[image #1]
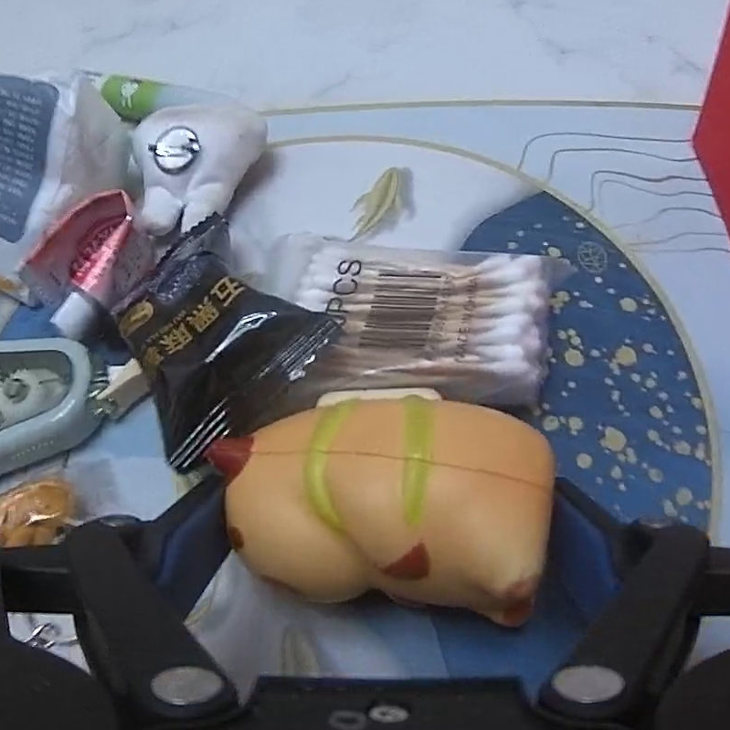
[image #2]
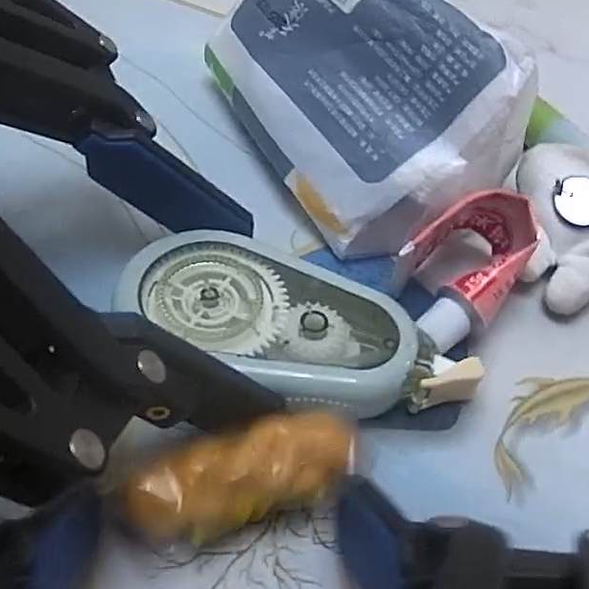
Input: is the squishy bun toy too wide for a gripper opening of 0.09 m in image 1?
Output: No.
